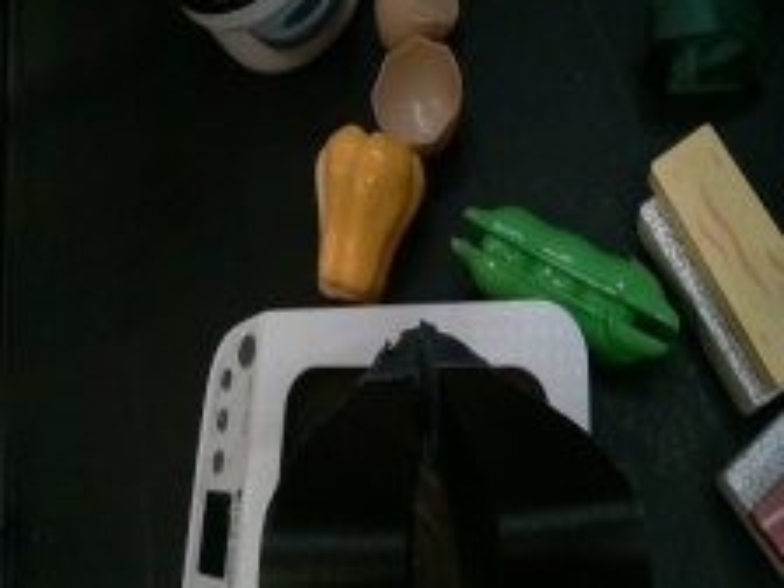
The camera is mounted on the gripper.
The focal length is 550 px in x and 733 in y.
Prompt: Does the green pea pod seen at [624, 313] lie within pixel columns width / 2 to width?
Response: Yes

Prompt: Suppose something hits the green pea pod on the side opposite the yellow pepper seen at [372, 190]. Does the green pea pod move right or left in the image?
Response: Left

